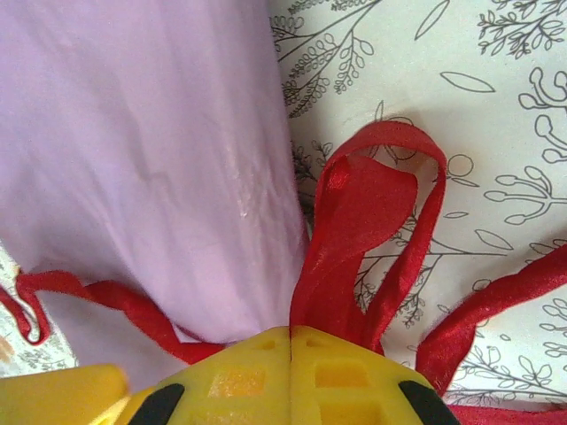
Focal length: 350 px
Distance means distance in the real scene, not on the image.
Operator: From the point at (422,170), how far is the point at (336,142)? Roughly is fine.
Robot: 28mm
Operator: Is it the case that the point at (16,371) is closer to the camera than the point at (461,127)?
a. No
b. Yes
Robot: a
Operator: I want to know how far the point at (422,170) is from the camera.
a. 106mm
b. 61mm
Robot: a
